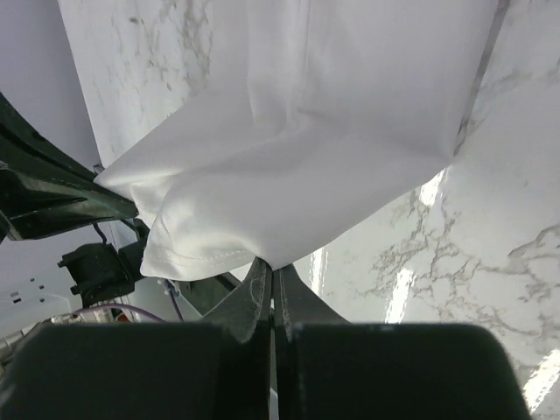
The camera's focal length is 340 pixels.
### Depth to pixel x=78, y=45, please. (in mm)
Roughly 559 millimeters

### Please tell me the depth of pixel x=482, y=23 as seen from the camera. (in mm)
Roughly 154 millimeters

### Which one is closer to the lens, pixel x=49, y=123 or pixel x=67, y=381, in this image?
Pixel x=67, y=381

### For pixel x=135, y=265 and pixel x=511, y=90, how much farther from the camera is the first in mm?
Roughly 383 millimeters

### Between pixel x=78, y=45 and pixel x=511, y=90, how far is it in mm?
Roughly 635 millimeters

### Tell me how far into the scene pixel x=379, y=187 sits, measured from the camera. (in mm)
Roughly 177 millimeters

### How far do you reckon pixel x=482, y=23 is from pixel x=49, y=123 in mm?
Roughly 764 millimeters

